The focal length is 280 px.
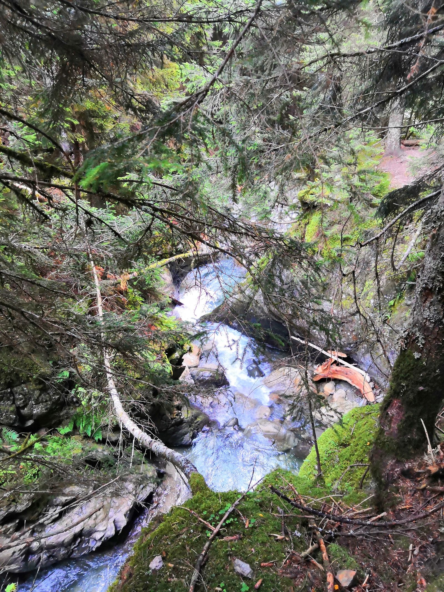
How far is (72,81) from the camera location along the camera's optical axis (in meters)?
2.47

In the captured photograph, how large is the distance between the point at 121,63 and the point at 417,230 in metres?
3.82

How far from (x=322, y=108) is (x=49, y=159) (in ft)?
15.2

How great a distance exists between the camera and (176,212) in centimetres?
260

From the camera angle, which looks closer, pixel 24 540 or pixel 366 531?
pixel 366 531

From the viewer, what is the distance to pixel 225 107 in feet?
7.09

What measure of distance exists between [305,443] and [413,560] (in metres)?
5.64

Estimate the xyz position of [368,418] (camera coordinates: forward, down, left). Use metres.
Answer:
(4.76, 2.07, -2.48)

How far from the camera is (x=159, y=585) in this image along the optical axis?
2270mm

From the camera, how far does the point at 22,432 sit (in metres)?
5.67

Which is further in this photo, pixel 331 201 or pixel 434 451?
pixel 331 201

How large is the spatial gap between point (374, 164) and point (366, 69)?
4005mm

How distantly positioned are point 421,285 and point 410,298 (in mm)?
5048

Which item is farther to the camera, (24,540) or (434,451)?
(24,540)

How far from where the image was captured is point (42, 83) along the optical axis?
8.82 feet

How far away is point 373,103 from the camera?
319cm

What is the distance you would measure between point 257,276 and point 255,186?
1149 millimetres

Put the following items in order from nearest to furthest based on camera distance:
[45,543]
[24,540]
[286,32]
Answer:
[286,32] < [24,540] < [45,543]

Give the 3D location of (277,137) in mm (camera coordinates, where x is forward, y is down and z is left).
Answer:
(2922, -1638, -573)

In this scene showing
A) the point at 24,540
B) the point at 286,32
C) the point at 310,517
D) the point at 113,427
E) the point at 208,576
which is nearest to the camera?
the point at 286,32

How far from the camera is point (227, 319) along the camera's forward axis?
3064 millimetres

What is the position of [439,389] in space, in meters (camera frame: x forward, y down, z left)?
(2.66, 0.89, -2.05)

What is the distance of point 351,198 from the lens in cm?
321
